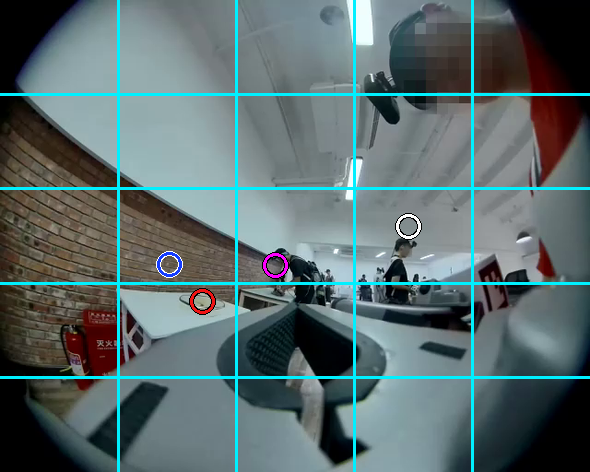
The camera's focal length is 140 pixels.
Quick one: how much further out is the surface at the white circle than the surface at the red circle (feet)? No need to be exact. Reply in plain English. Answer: 8 feet more distance.
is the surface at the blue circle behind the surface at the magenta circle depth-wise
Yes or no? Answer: no
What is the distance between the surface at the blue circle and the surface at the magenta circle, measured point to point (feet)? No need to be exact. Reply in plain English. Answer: They're about 8 feet apart.
